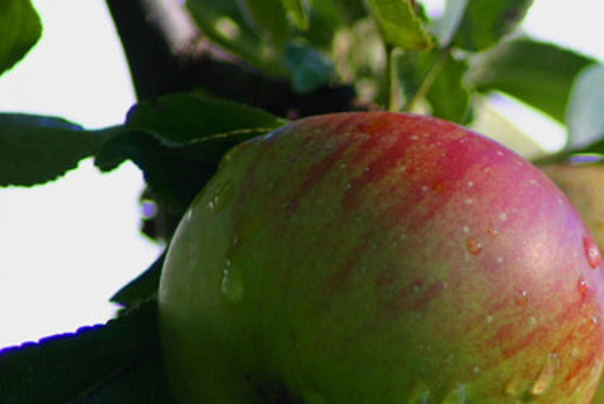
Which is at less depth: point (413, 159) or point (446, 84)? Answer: Point (413, 159).
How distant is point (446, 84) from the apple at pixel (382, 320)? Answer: Approximately 0.075 meters.
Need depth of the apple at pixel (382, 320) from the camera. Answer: Approximately 0.288 meters.
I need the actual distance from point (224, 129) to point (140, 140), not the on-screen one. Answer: Approximately 0.014 meters.
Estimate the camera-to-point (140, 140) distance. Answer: Approximately 0.318 meters.
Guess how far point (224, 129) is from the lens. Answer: Approximately 0.324 meters.
